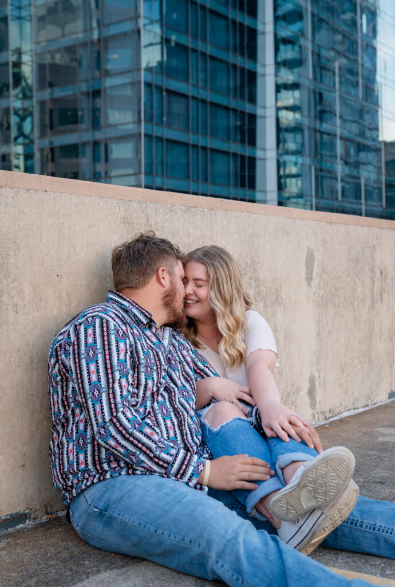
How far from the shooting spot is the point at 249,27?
32750 millimetres

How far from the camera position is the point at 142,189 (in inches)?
137

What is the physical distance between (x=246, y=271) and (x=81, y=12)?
93.1ft

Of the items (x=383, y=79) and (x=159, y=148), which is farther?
(x=383, y=79)

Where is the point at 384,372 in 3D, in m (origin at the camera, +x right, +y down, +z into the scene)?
(1.79, 0.75, 5.82)

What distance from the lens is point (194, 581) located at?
2271mm

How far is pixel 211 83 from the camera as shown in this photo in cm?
3031

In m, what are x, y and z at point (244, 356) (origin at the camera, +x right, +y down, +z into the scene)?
(0.25, 0.33, 3.21)

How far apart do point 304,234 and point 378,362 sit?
5.58 feet

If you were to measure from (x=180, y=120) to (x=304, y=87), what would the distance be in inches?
404

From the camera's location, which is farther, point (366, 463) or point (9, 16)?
point (9, 16)

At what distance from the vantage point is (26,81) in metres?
29.8

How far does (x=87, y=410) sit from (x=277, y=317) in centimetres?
237

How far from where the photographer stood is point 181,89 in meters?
29.0

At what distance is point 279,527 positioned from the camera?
240cm

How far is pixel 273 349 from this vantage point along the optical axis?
3.22 meters

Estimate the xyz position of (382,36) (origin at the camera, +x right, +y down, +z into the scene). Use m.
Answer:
(12.68, -17.59, 41.94)

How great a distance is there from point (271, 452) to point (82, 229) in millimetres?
1430

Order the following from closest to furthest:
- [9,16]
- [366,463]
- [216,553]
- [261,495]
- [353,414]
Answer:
[216,553] < [261,495] < [366,463] < [353,414] < [9,16]

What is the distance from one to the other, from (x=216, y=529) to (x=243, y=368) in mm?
1240

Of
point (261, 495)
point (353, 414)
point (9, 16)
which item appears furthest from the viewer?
point (9, 16)

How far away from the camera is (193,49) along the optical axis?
2948 cm
